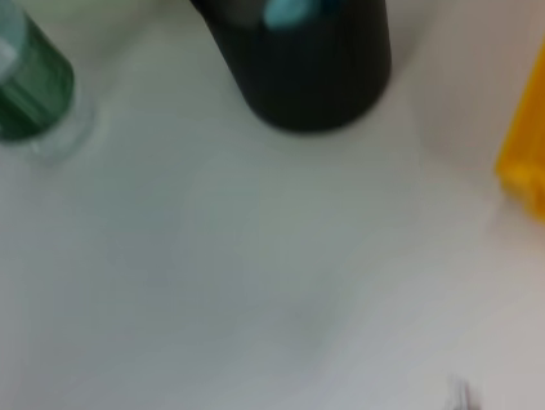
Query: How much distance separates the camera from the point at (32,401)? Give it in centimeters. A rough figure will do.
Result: 37 cm
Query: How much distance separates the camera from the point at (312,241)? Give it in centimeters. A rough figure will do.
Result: 37 cm
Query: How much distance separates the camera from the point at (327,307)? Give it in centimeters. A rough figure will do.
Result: 36 cm
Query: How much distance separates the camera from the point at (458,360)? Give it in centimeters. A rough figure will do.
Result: 34 cm
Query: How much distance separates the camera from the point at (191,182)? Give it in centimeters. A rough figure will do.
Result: 39 cm
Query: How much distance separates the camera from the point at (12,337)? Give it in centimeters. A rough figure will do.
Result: 38 cm
